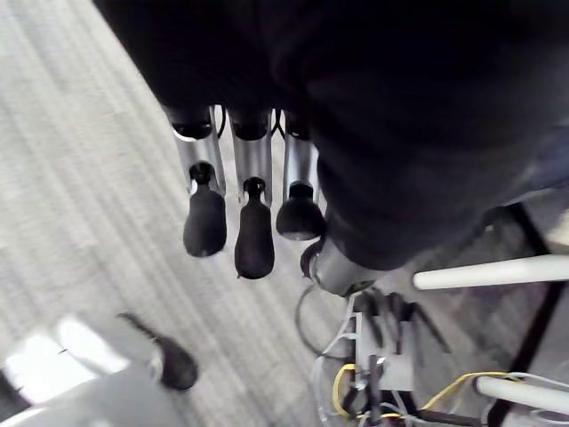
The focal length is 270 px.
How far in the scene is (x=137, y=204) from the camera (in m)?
0.57

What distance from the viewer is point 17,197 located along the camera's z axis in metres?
0.50

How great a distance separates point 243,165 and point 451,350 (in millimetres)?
970

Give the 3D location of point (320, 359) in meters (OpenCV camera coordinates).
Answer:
(0.068, 0.323, 0.641)

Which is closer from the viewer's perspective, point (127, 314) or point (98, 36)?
point (127, 314)

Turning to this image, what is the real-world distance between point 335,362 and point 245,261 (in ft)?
2.11

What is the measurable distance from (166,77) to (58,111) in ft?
2.30

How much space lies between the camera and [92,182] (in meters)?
0.55

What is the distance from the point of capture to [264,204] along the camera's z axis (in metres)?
0.12

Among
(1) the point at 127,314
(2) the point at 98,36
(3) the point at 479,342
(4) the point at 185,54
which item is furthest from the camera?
(3) the point at 479,342

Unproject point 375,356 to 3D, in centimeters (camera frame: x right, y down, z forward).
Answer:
(20.7, 32.4, 66.2)

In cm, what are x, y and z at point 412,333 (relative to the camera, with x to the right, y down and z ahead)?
(33.3, 30.0, 74.2)

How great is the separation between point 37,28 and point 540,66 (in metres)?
0.91

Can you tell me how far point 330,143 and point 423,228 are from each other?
0.109 feet

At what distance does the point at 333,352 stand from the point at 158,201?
1.795ft

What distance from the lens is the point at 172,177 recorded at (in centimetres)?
61.8

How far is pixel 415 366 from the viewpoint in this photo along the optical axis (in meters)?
0.76

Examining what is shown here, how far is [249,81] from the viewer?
0.215ft

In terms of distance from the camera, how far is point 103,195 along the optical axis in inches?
21.90

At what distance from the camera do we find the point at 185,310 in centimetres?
55.3

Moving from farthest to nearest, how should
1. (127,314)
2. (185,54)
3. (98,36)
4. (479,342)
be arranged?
(479,342) → (98,36) → (127,314) → (185,54)

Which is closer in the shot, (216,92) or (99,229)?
(216,92)

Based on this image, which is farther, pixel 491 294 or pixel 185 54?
pixel 491 294
